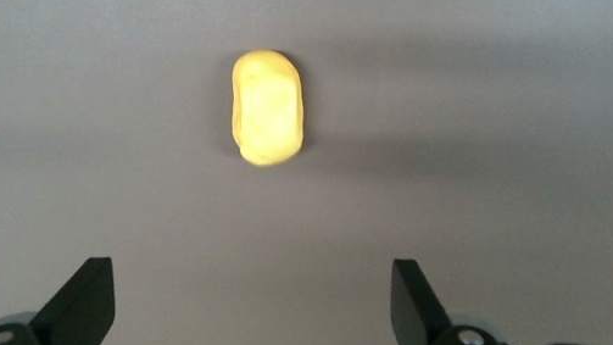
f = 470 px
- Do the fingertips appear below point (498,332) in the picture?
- No.
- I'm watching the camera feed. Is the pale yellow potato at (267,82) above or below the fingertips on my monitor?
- The pale yellow potato at (267,82) appears above the fingertips in the camera image.
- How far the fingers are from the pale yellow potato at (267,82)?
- I'd put it at 19.5cm.
